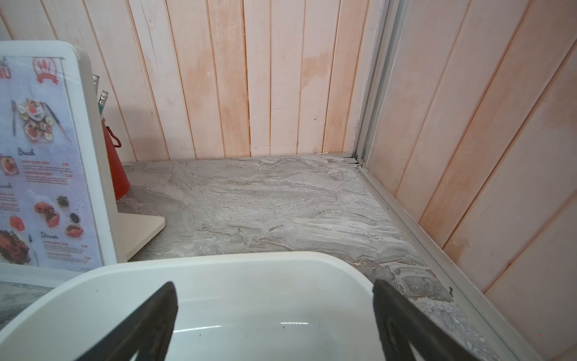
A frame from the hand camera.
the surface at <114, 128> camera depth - 18.1 inches
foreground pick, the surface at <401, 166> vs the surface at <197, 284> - the surface at <197, 284>
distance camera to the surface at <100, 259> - 8.2 inches
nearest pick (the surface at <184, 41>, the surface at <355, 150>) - the surface at <184, 41>
